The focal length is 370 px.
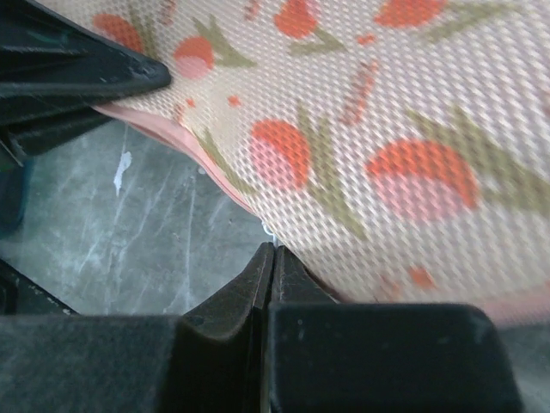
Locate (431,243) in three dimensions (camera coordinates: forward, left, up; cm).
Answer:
(10.6, -4.6, -1.1)

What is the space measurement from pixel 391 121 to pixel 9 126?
6.51 inches

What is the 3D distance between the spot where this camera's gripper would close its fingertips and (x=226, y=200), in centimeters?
7.4

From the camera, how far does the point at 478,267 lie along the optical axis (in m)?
0.102

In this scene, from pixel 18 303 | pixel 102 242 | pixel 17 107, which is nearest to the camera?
pixel 17 107

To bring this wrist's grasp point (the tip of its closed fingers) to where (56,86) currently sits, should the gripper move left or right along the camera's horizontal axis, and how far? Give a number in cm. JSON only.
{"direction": "left", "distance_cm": 9.4}

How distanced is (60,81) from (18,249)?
0.896 feet

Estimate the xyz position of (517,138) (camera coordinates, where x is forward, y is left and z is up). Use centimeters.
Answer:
(9.5, -6.4, 1.8)

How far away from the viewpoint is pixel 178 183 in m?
0.238

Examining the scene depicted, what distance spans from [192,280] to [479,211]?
0.567 ft

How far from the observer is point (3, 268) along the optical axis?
1.278 ft

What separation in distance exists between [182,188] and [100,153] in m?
0.098

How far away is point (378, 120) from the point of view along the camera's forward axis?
11.6 cm

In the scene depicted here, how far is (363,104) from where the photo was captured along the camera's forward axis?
0.120 m

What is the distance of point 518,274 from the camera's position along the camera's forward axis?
3.89 inches

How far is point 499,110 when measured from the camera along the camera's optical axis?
97mm

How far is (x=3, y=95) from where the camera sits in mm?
150

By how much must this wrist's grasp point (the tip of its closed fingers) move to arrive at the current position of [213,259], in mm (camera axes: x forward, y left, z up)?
(70, 37, -13)

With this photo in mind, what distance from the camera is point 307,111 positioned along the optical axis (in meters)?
0.130

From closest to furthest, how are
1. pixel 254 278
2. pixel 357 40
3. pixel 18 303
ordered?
pixel 254 278 < pixel 357 40 < pixel 18 303

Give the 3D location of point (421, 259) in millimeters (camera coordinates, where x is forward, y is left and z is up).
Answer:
(108, -43, -16)

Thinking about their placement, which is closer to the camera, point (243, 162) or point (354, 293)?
point (354, 293)

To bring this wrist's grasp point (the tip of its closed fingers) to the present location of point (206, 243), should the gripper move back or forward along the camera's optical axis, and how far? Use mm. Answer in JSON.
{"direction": "forward", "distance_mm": 73}

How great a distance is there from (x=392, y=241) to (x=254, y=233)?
101 mm

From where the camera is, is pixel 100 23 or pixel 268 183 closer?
pixel 268 183

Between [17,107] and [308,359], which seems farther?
[17,107]

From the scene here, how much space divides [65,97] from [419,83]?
0.481 feet
